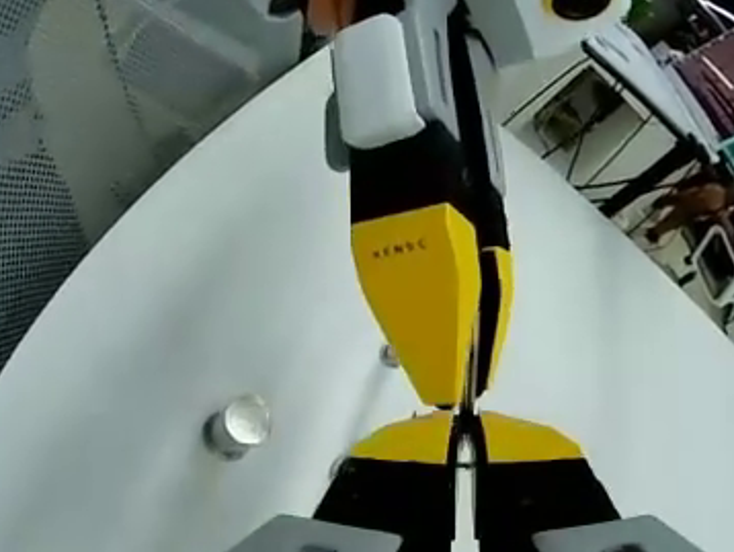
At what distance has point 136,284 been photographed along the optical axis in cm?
22.5

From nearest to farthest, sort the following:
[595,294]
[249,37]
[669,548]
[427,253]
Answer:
1. [669,548]
2. [427,253]
3. [249,37]
4. [595,294]

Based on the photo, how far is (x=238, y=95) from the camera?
1.122 ft

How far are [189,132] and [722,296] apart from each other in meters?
2.31

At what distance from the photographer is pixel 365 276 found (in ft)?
0.35

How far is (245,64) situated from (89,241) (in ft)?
0.63

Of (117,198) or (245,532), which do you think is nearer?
(245,532)

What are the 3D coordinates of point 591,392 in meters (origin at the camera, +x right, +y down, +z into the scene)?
(0.206, 0.117, 0.363)

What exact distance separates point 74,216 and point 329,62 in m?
0.28

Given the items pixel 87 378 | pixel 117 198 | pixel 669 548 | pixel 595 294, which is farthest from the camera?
pixel 595 294

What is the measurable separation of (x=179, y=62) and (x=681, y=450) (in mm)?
645

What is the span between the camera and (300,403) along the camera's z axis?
24.2cm

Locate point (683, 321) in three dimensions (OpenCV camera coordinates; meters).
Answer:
(0.480, 0.085, 0.540)

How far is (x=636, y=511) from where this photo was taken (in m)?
0.31

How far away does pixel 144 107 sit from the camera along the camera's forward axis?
0.28 meters

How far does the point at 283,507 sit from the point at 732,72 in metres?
0.80

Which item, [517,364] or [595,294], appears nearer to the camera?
[517,364]

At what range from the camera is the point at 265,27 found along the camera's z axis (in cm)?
32.5

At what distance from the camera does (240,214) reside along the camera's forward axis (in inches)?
11.04

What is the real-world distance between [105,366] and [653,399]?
0.51 m

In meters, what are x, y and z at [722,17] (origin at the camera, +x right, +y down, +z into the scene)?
(4.007, -2.923, 3.069)

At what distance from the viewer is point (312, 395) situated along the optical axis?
24.8 centimetres

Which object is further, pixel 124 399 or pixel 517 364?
pixel 517 364
